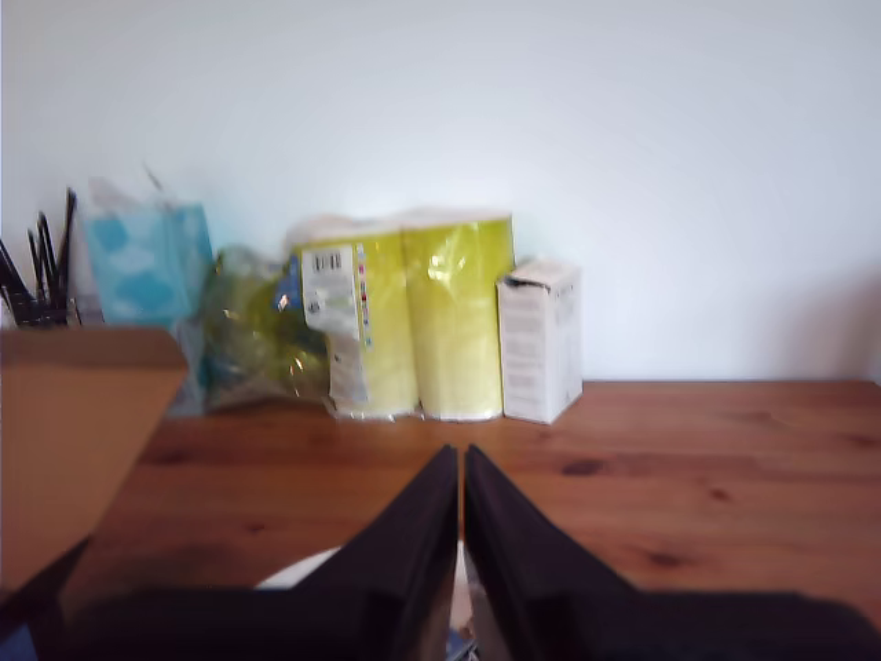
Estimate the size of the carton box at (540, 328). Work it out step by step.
Real span ≈ 17.2 cm
Edge pixels: (537, 261), (546, 422)
Span in pixels = √((546 − 537)² + (422 − 261)²) = 161 px
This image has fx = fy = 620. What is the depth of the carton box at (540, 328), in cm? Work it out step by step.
Depth = focal length × real span ÷ span in pixels = 620 × 17.2 ÷ 161 = 66.2 cm
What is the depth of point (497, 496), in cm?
10.4
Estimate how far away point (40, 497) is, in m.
0.333
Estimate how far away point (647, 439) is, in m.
0.588
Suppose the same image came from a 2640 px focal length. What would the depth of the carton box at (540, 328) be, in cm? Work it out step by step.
Depth = focal length × real span ÷ span in pixels = 2640 × 17.2 ÷ 161 = 282.0 cm
